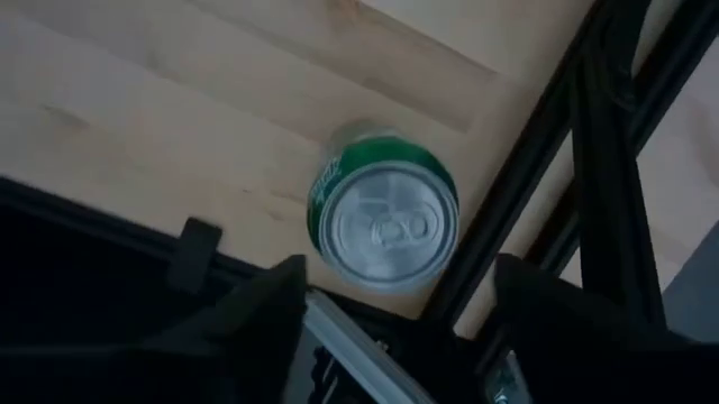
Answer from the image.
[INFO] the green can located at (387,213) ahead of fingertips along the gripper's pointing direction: 0.03 m.
